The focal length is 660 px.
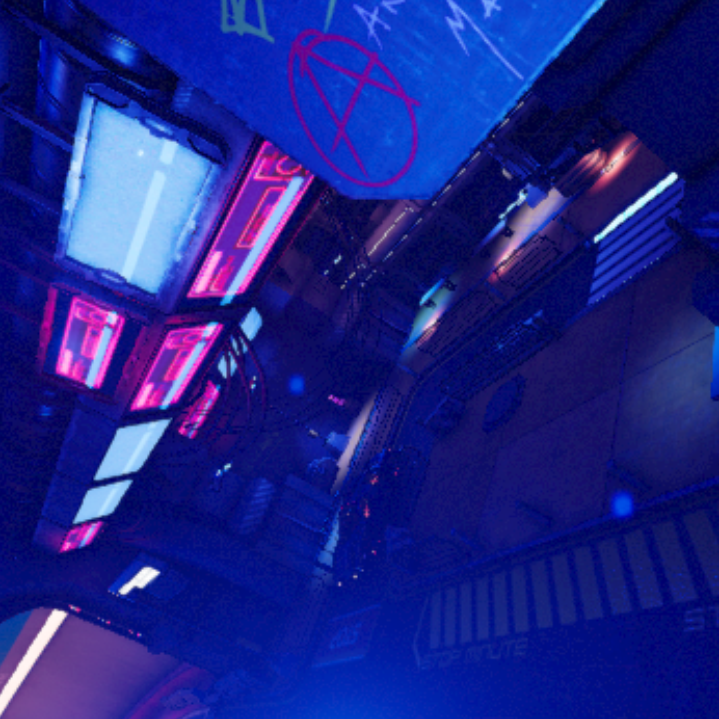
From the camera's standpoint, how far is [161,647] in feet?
94.7

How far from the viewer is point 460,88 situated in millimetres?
6780

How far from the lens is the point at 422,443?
1039 inches

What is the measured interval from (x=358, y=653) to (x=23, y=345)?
13.2m

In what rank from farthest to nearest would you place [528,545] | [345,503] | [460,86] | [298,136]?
[345,503]
[528,545]
[298,136]
[460,86]

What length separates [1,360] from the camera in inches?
671

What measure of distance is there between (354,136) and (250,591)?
2455cm

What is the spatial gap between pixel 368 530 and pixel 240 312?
13.1 m

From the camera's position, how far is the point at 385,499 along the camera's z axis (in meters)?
24.6

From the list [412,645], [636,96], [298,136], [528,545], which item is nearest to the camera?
[298,136]

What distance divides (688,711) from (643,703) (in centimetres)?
95

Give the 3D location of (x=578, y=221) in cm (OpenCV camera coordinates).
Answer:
(820, -500, 2453)

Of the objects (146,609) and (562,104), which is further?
(146,609)

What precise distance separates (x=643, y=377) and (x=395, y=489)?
12.2 meters

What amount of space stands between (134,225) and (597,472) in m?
10.7

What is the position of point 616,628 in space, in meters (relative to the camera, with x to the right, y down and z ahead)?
(4.83, 5.06, 11.52)

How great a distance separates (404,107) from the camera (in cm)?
715

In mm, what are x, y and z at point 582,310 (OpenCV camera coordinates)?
(6900, -1431, 19977)

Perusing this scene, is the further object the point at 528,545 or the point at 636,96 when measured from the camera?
the point at 528,545

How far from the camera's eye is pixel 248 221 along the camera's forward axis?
10.3 meters

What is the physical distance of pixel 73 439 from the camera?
17.5 metres

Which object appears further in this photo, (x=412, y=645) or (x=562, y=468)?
(x=412, y=645)

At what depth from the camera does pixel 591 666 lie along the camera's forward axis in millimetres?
11519
